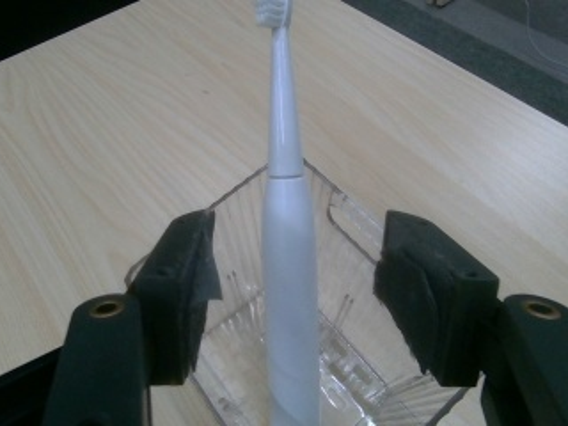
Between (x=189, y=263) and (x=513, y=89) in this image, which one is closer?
(x=189, y=263)

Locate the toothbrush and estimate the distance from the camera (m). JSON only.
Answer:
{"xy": [284, 220], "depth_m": 0.157}

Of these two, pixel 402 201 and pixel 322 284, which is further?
pixel 402 201

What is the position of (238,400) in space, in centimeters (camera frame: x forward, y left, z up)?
(22.2, 2.7, -10.9)

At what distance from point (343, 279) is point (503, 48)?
1.57 meters

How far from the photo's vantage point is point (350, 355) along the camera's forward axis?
23.5cm

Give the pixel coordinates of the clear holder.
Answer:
(343, 354)

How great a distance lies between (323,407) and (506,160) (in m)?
0.24

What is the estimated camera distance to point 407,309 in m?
0.09

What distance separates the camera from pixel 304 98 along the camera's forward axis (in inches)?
14.09

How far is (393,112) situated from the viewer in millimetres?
349

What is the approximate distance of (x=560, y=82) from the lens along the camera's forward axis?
52.63 inches

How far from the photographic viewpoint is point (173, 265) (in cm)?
7.3

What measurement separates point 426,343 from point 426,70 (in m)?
0.36

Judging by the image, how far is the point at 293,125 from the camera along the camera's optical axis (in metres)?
0.15

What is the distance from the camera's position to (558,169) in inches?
12.50

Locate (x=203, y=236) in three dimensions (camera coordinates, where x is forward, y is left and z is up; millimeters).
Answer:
(89, 19, -6)

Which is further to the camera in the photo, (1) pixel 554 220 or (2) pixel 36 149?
(2) pixel 36 149
